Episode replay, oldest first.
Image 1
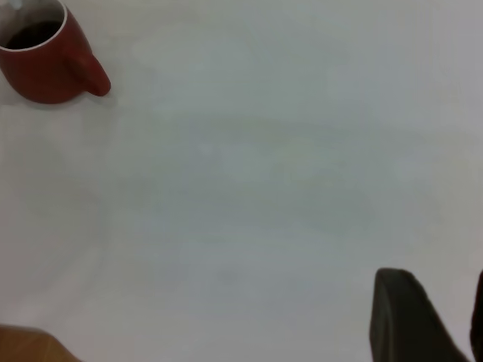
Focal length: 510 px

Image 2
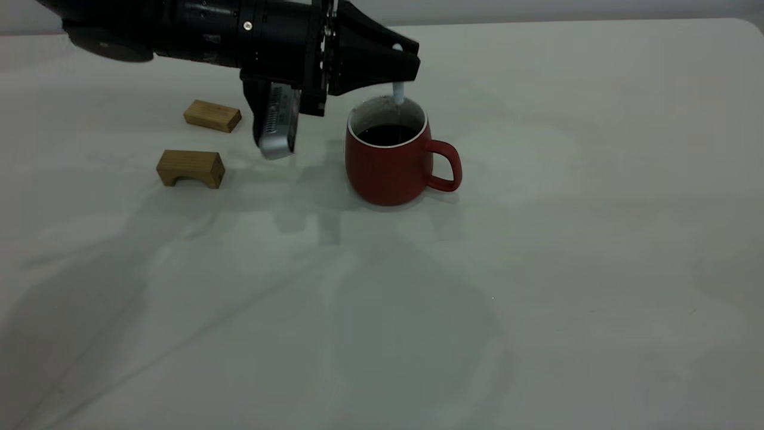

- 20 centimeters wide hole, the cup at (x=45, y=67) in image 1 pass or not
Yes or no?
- Yes.
